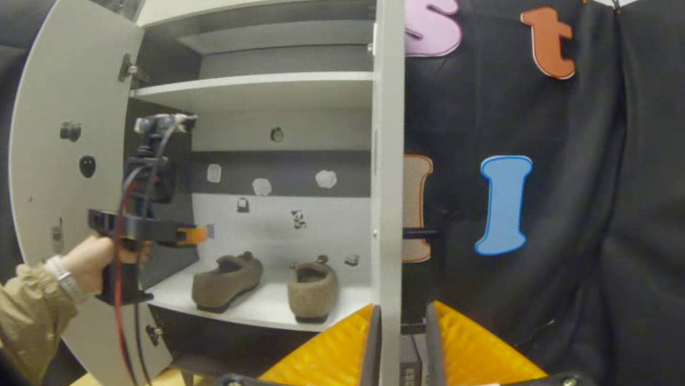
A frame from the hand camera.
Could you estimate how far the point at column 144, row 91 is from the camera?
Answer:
48.8 cm.
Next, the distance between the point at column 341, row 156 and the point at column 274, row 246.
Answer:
30.8 cm.
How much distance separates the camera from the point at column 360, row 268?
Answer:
75.4 cm.
